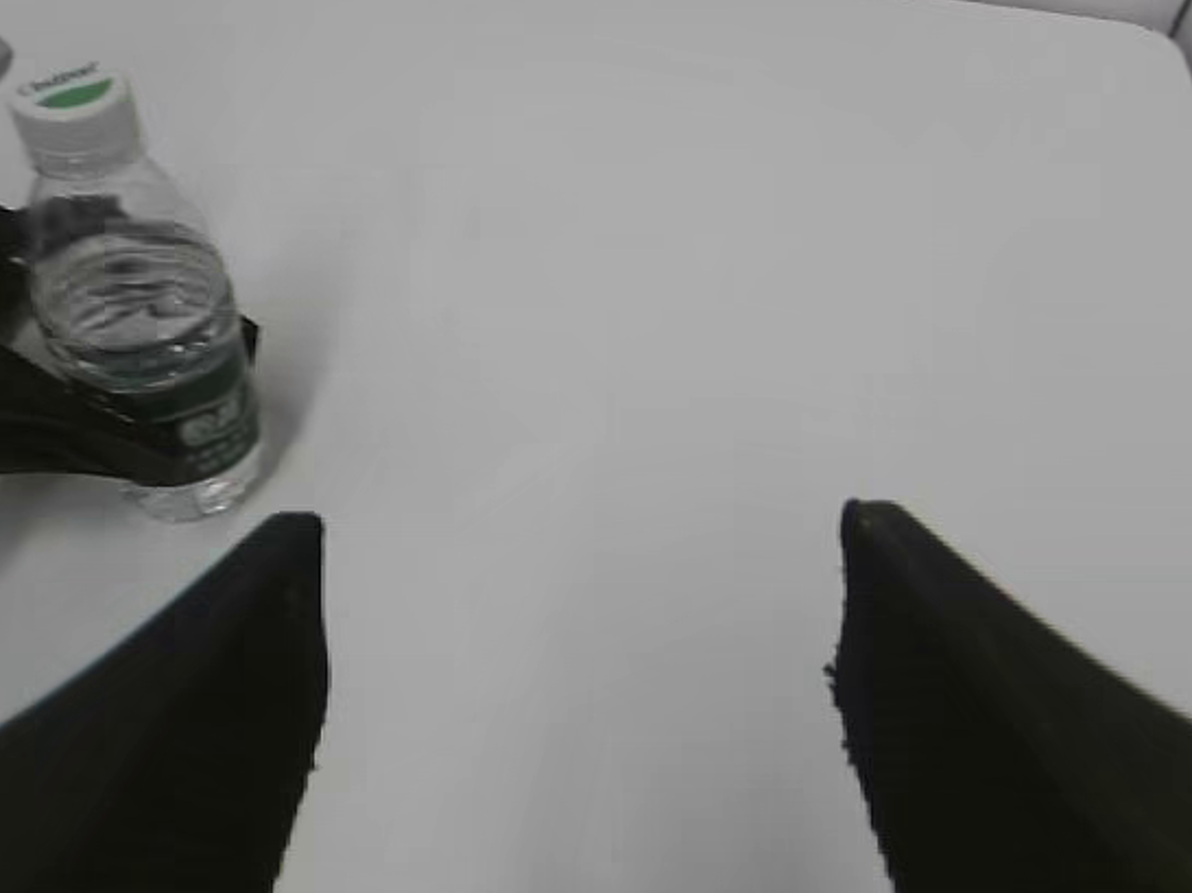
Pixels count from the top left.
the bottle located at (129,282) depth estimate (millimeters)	351
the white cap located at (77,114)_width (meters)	0.03
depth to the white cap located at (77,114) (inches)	12
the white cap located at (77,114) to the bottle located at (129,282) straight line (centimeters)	6
